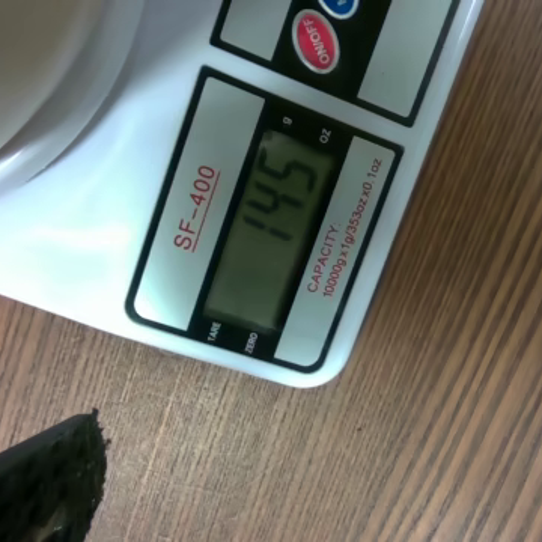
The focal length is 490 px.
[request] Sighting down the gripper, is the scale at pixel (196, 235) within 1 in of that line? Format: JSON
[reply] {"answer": false}
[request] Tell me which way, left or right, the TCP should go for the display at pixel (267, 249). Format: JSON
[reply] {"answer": "left"}
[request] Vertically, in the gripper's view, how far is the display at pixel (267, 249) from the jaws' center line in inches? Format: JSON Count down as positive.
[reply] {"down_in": -0.8}
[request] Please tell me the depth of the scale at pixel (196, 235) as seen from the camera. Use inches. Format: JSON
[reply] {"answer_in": 5.0}
